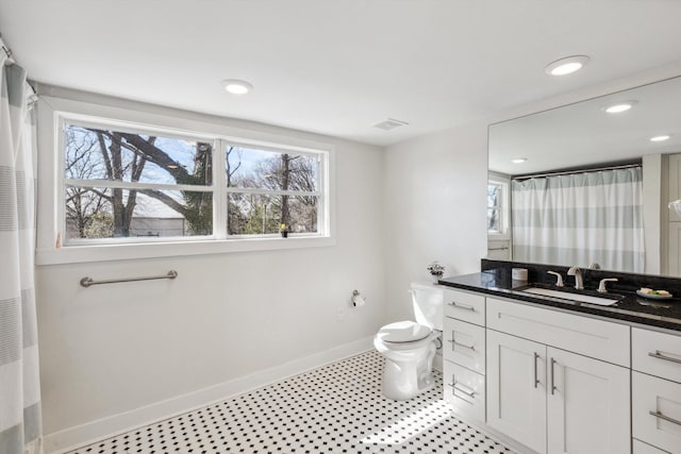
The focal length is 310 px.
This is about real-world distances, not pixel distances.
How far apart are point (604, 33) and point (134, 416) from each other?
3.33 metres

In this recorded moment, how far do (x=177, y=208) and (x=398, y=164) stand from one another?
6.80 feet

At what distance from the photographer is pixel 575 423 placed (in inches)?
59.6

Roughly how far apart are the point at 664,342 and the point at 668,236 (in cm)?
75

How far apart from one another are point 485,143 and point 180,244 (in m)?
2.42

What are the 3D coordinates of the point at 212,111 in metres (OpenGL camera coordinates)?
(-0.93, 0.84, -2.28)

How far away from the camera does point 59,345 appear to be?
6.07 ft

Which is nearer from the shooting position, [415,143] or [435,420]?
[435,420]

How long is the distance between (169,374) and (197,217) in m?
1.13

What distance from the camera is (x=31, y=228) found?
1583 millimetres

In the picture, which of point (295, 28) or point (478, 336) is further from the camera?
point (478, 336)

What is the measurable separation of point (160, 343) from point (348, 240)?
5.80 feet

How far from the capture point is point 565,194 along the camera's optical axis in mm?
2076

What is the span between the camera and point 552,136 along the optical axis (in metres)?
2.12

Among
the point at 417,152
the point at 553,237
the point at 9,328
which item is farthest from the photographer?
the point at 417,152

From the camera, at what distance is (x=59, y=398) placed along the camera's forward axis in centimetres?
186

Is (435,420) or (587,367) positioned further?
(435,420)

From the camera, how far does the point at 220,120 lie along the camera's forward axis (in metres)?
2.40

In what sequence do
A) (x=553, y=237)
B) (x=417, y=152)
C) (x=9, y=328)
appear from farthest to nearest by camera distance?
(x=417, y=152) > (x=553, y=237) > (x=9, y=328)

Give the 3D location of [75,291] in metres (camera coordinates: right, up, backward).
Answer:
(-1.61, -0.39, -1.89)

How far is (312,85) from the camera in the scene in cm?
187

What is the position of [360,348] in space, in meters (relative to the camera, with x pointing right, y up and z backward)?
(0.20, -1.24, -3.19)

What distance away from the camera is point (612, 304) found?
5.06 ft
